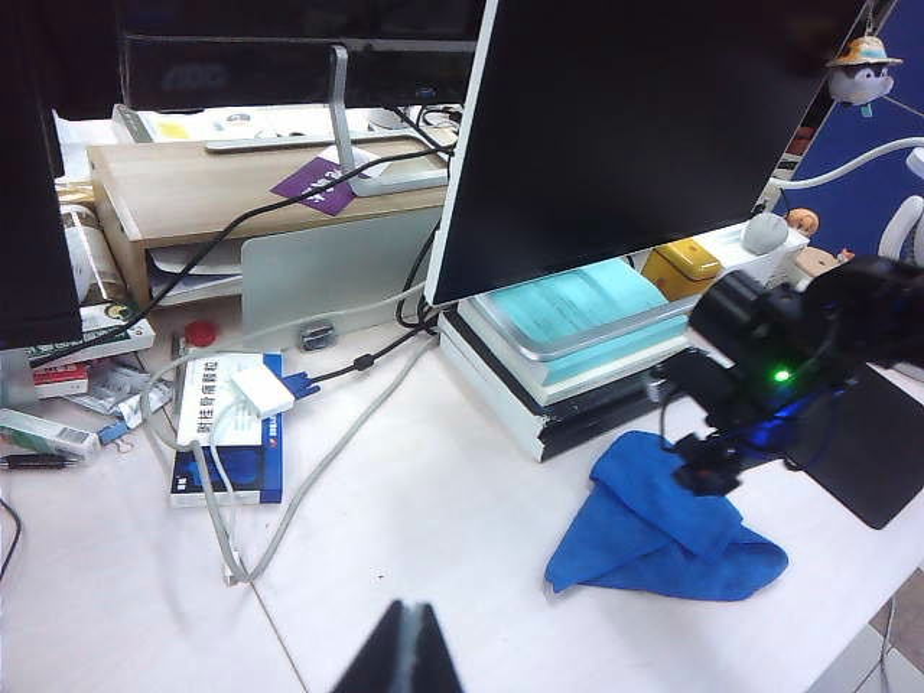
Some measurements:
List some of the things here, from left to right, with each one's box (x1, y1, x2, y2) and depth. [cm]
- black monitor: [0, 0, 484, 349]; 31.0 cm
- red bottle cap: [185, 321, 218, 348]; 75.9 cm
- white power adapter: [231, 364, 295, 420]; 68.3 cm
- purple card: [270, 157, 355, 215]; 85.3 cm
- black monitor: [426, 0, 865, 305]; 59.0 cm
- blue cloth: [546, 432, 788, 601]; 69.0 cm
- yellow box: [642, 238, 722, 300]; 90.8 cm
- black mouse pad: [788, 367, 924, 528]; 88.4 cm
- penguin plush toy: [827, 36, 902, 105]; 71.7 cm

